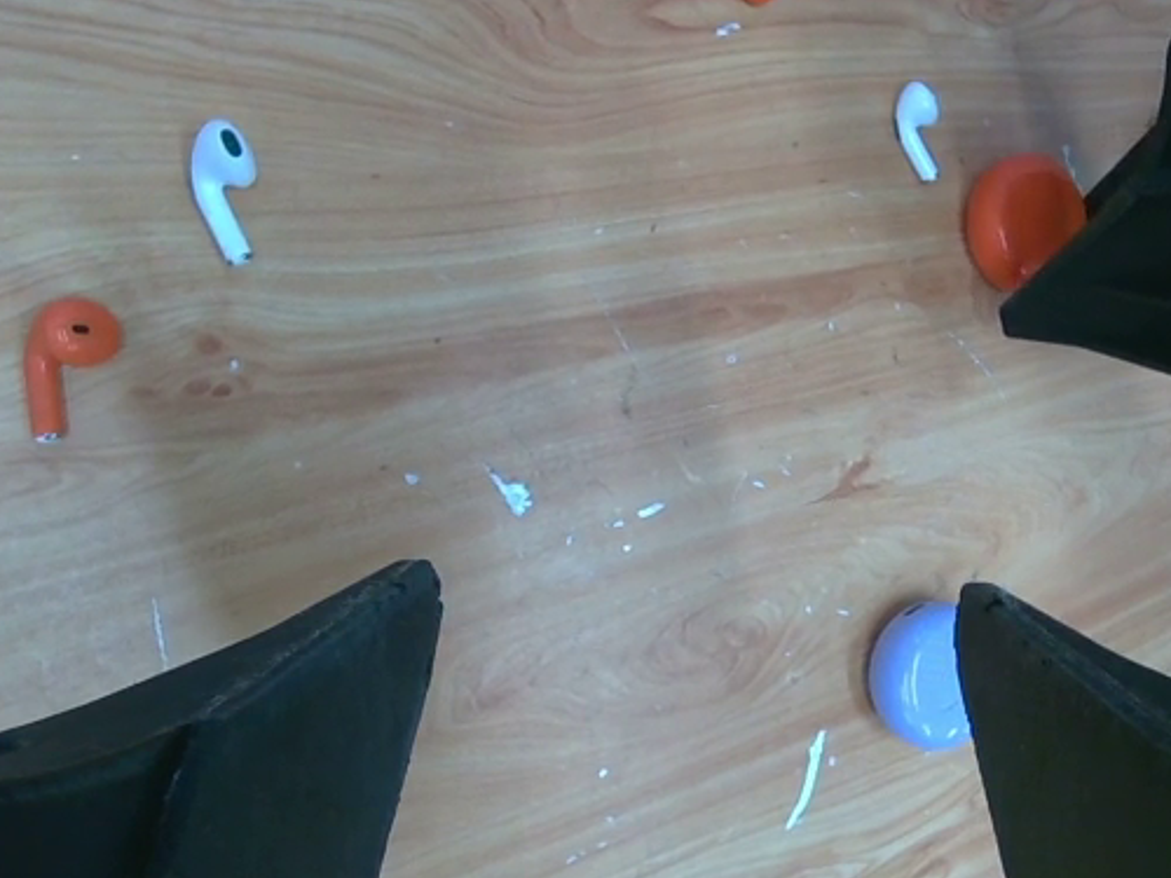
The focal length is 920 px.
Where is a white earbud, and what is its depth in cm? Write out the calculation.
Pixel: (223, 160)
Edge pixels: (219, 246), (226, 122)
Span in the image = √((226 - 219)² + (246 - 122)²) = 124 px
True span ≈ 2.9 cm
Depth = focal length · true span / span in the image = 920 · 2.9 / 124 = 21.5 cm
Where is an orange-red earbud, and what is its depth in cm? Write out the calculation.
Pixel: (73, 331)
Edge pixels: (29, 409), (97, 303)
Span in the image = √((97 - 29)² + (409 - 303)²) = 126 px
True span ≈ 2.8 cm
Depth = focal length · true span / span in the image = 920 · 2.8 / 126 = 20.4 cm
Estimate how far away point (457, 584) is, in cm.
25.0
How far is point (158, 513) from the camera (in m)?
0.218
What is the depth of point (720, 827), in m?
0.288
